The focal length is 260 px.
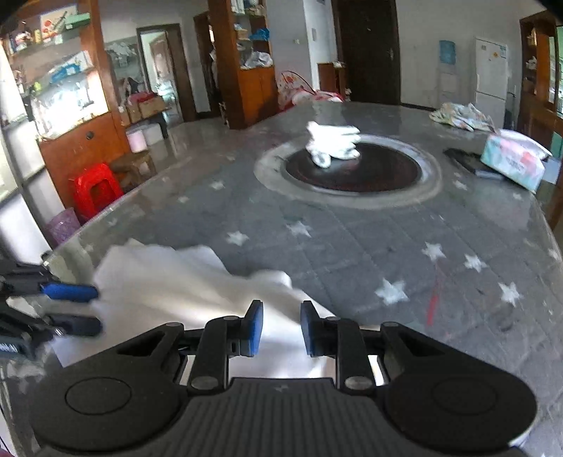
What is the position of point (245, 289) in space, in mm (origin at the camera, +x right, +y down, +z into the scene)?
(-27, 35, 198)

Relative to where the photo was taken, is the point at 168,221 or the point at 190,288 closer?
the point at 190,288

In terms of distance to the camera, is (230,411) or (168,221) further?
(168,221)

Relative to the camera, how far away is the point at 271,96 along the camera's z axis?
3.344 m

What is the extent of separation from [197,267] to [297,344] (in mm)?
110

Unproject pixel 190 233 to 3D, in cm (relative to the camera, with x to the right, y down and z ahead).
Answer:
(-10.9, -1.2, 30.2)

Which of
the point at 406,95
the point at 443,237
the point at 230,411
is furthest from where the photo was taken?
the point at 406,95

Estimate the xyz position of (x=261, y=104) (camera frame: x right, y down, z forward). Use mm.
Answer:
(-264, -1919, 3264)

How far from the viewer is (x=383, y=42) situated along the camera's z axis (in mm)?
2967

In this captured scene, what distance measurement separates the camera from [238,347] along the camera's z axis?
95mm

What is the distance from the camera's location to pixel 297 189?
1.170 ft

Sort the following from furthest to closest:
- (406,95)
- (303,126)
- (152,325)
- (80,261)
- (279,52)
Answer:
(406,95), (279,52), (303,126), (80,261), (152,325)

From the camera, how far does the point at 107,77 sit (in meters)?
1.418

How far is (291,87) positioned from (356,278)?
3.762 metres

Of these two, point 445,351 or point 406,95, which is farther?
point 406,95

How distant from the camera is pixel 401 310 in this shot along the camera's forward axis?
186 mm

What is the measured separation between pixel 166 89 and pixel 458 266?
207.14 inches

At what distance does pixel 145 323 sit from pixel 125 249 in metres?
0.107

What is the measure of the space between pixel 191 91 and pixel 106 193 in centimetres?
347.6

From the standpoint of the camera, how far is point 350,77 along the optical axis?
3.616m

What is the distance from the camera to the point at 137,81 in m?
3.453

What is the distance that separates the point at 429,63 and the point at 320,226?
4244mm

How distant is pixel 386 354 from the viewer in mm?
74
